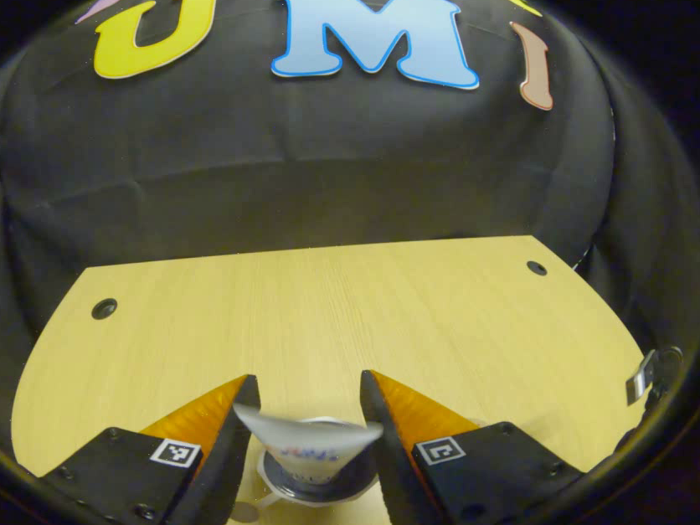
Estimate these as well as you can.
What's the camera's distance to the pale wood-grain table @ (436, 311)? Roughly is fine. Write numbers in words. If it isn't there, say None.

four hundred twenty-one millimetres

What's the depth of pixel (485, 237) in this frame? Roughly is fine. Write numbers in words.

six hundred eighty millimetres

